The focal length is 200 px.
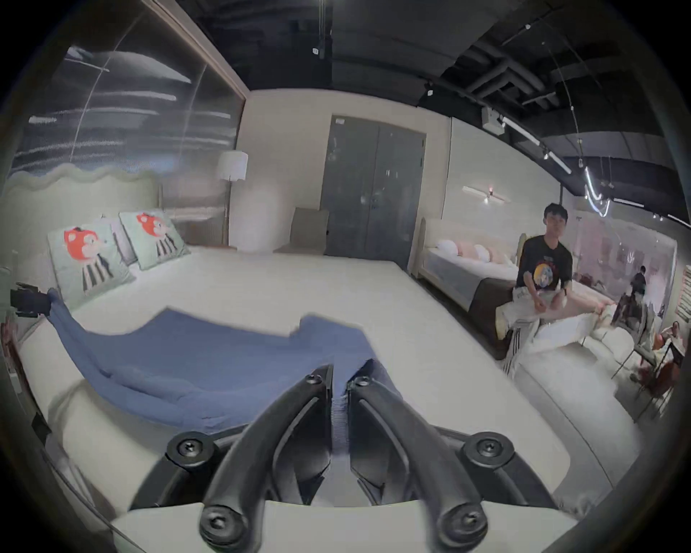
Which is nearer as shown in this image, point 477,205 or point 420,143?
point 420,143

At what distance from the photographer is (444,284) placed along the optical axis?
7.267ft

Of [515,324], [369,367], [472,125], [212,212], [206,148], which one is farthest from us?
[472,125]

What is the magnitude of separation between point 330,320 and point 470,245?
2.772 meters

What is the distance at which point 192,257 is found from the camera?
104.2 cm

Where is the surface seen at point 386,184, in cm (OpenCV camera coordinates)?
(59.8, -135.0, 273.4)

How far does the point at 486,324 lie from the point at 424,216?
200.2cm

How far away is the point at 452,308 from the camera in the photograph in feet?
6.528

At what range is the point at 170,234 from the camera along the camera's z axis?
95.3 centimetres

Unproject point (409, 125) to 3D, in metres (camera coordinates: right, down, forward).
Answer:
(0.973, -2.299, 2.447)

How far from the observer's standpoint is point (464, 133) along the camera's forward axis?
2457mm

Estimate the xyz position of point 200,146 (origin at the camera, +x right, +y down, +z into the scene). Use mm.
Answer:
(-1607, -1449, 1578)

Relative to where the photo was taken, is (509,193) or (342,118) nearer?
(342,118)

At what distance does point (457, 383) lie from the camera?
0.380 metres

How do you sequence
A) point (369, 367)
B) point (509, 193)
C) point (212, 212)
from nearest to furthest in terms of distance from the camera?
point (369, 367), point (212, 212), point (509, 193)

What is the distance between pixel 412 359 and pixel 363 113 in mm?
3224

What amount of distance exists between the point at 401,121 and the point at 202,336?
11.209 feet

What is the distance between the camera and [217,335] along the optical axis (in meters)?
0.438

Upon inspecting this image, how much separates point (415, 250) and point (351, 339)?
2.835 meters

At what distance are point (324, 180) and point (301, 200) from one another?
1.417 feet

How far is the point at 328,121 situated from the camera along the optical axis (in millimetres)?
2377

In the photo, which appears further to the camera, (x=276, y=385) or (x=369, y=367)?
(x=369, y=367)

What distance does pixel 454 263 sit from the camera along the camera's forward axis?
6.781 feet
